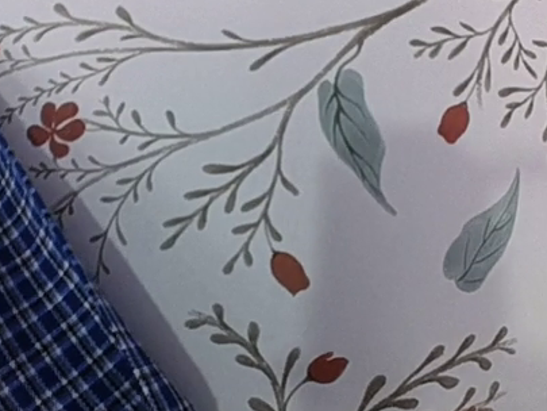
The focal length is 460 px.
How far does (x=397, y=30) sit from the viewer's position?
104 mm

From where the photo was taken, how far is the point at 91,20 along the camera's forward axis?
0.344ft

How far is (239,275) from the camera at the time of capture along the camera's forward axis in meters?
0.100

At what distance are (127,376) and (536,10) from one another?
13.6 cm

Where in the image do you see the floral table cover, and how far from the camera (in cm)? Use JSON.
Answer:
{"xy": [404, 248], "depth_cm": 10.0}

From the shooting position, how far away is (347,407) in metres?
0.097

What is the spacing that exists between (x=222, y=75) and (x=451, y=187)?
0.059 metres

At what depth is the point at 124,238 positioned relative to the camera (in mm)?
101

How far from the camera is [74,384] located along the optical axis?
0.286 ft

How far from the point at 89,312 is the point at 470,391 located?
89 millimetres

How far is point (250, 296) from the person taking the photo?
9.9 centimetres

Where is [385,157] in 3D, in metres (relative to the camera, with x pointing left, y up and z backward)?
(-0.025, 0.011, -0.101)

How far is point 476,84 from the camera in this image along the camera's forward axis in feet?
0.336

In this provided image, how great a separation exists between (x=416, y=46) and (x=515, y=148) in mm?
34

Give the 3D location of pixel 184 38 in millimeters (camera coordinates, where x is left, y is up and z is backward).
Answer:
(21, 40, -104)
